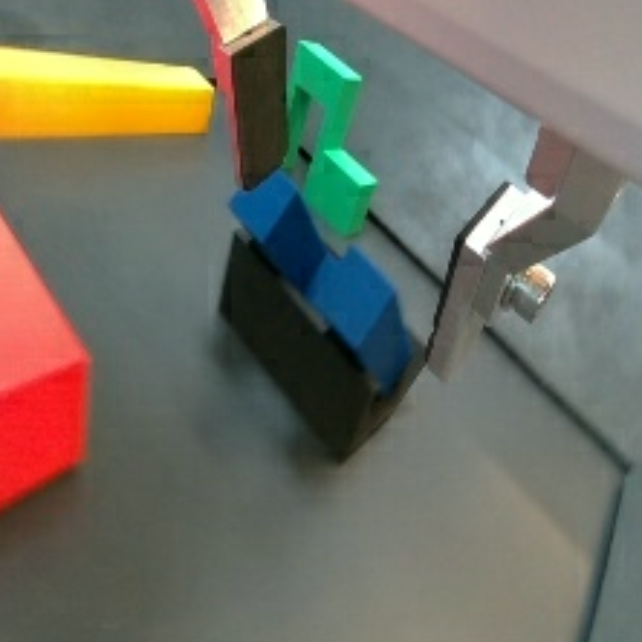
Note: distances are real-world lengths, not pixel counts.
| the spot at (588,362) to the spot at (608,334) straight line | 0.028 m |
| viewer distance to the spot at (183,241) | 0.347 m |
| greater camera distance (the spot at (608,334), the spot at (556,521)) | the spot at (608,334) |
| the spot at (490,65) observed depth | 0.065 m |
| estimated depth of the spot at (446,420) | 0.333 m |
